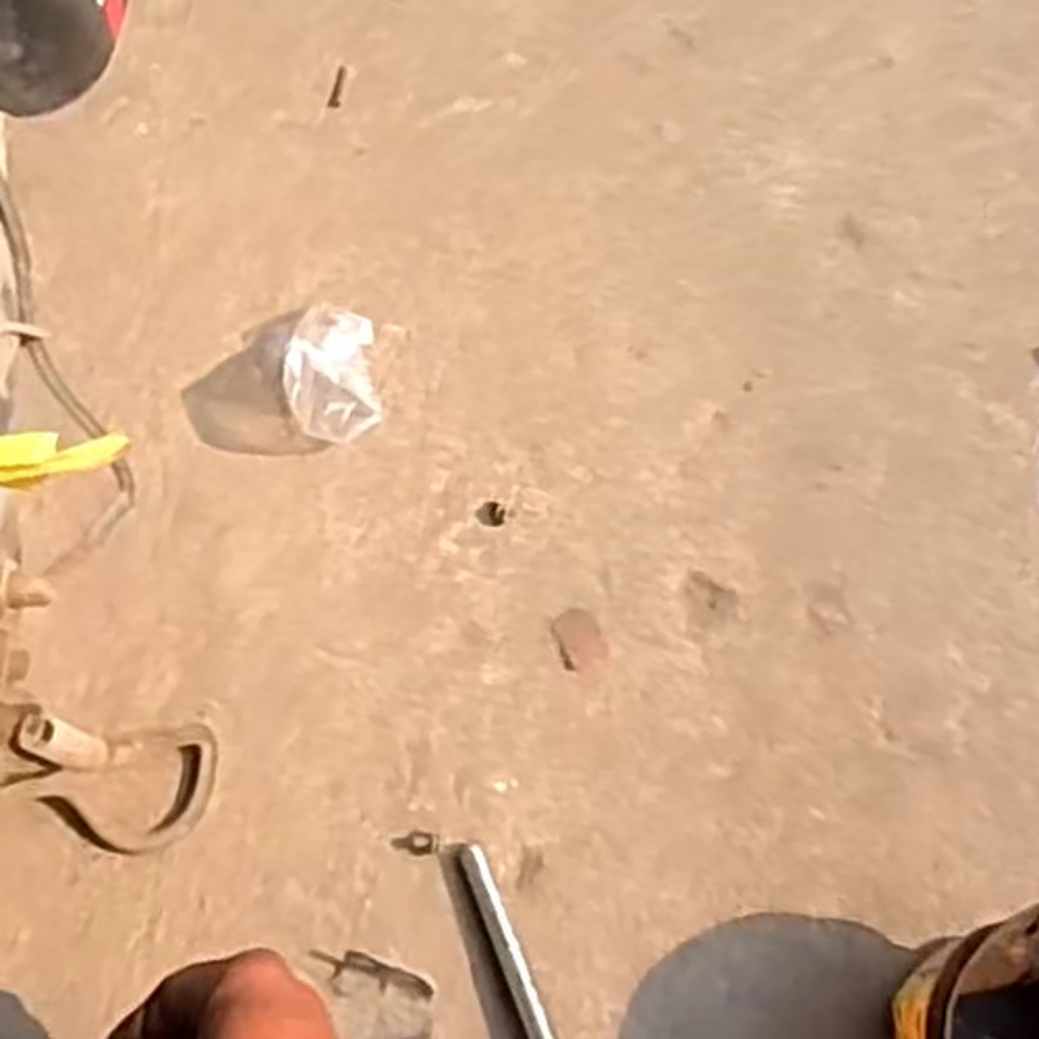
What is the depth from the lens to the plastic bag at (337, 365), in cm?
75.7
